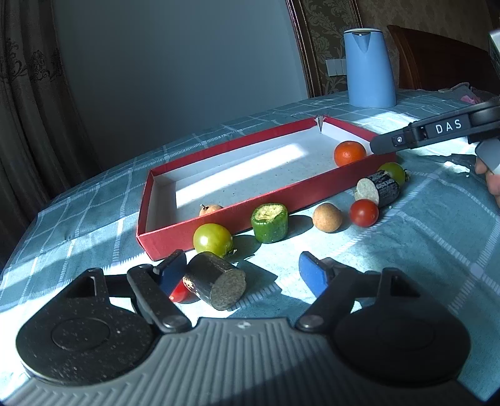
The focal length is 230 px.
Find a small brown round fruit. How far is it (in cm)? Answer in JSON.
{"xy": [327, 217], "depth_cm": 18.9}
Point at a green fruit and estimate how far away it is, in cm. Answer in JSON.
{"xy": [269, 219], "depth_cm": 19.3}
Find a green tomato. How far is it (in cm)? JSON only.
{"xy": [211, 237], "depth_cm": 18.4}
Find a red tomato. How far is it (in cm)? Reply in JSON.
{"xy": [363, 213], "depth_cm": 18.1}
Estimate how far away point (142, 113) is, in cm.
108.0
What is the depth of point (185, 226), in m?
0.201
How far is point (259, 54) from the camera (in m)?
1.009
